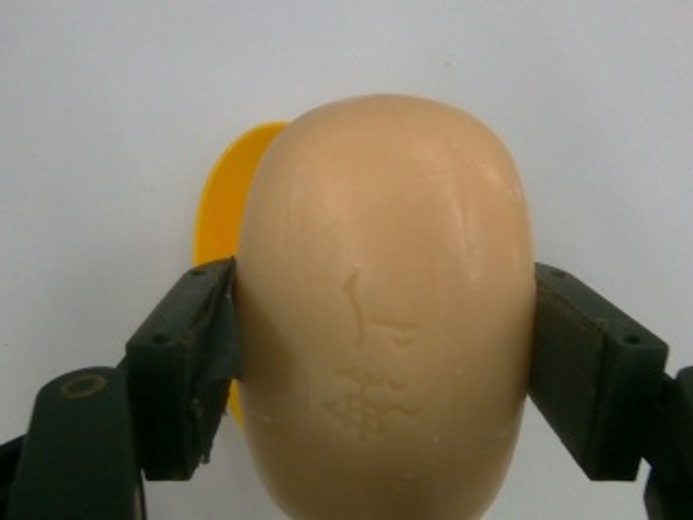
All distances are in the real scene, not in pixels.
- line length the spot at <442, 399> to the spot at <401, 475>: 1.5 cm
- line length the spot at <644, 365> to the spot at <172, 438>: 6.7 cm
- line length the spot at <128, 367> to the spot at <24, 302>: 15.0 cm
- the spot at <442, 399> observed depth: 7.7 cm
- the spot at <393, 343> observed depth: 7.5 cm
